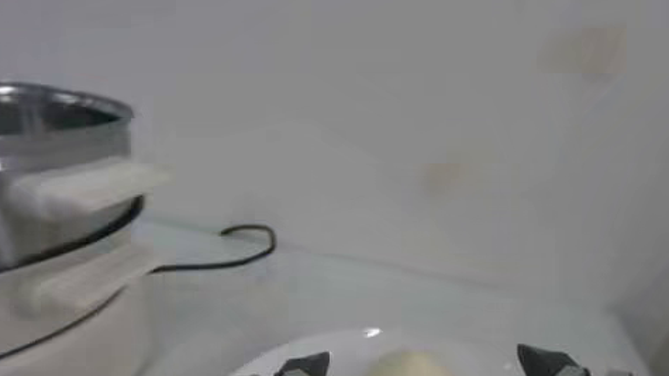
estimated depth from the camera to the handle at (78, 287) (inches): 12.2
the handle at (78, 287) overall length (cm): 9.6
